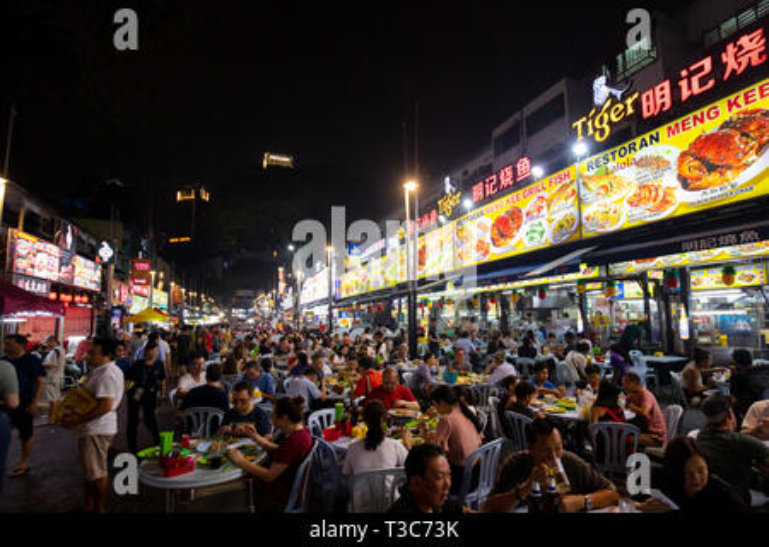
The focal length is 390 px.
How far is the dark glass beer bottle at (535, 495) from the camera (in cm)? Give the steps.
Opposite edges: (535, 481), (535, 513)
Actual span ≈ 22.4 cm
Apparent span = 513 - 481 = 32 px
Distance from the camera = focal length · actual span / apparent span = 390 · 22.4 / 32 = 273.0 cm
